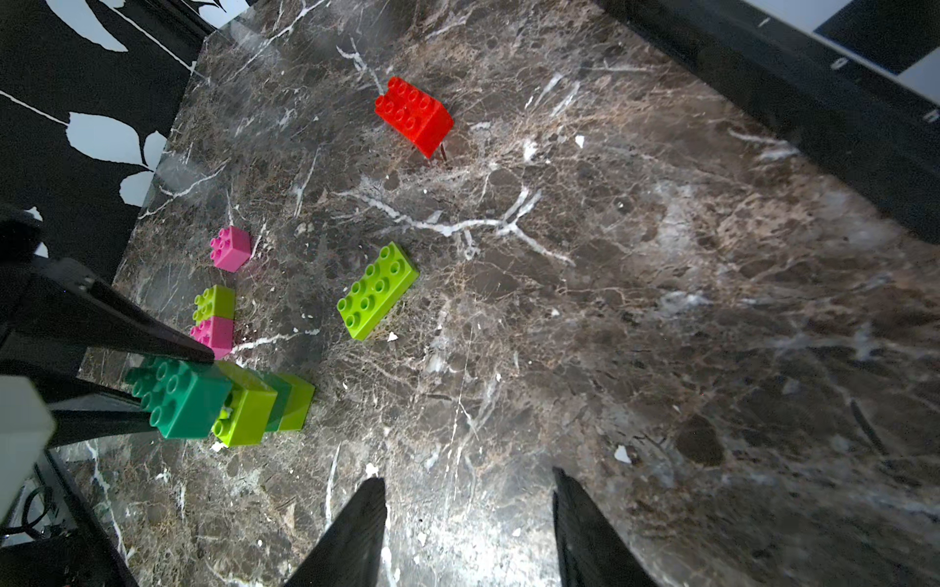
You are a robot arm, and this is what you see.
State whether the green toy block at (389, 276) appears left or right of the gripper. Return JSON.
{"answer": "left"}
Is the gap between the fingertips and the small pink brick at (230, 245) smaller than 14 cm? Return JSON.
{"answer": false}
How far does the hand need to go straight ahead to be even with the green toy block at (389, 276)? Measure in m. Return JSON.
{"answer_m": 0.150}
